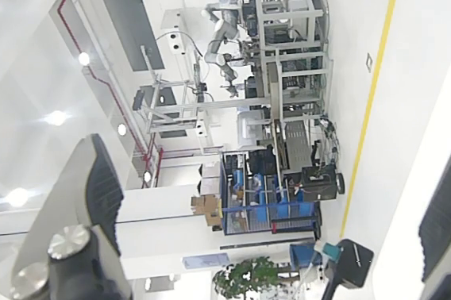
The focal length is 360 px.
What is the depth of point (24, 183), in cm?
503.9
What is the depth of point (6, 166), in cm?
478.4
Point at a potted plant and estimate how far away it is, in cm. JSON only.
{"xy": [256, 273], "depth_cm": 571.7}
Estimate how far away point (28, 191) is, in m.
5.132
